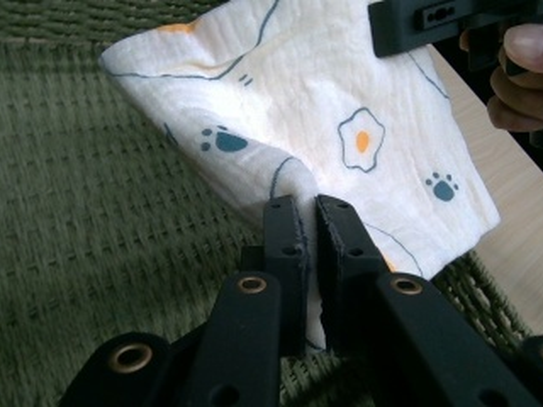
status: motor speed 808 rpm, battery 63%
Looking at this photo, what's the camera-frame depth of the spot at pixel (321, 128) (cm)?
16.4
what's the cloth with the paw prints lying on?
a green woven surface
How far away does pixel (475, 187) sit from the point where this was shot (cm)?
19.0
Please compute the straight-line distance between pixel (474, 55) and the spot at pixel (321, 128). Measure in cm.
11.9
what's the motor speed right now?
the motor speed is 808 rpm.
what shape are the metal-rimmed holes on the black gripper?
they're round, like little rings.
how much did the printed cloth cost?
i can't tell the price of the cloth from a photo.
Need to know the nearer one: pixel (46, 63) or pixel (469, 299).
pixel (469, 299)
